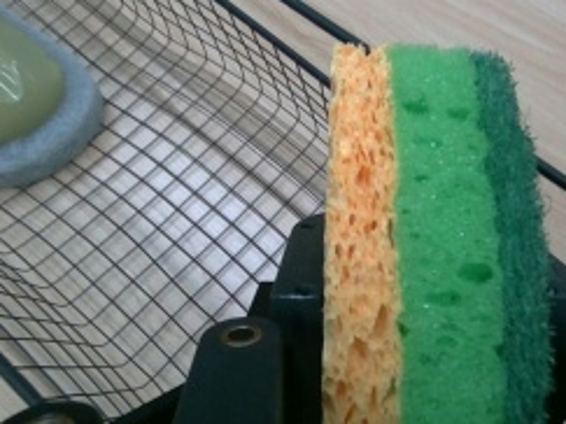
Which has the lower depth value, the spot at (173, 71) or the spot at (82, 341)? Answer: The spot at (82, 341)
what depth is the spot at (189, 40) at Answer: 0.306 meters
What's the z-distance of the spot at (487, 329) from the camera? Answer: 0.061 meters
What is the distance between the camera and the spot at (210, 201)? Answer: 0.264 meters
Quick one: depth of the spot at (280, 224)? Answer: 0.256 meters
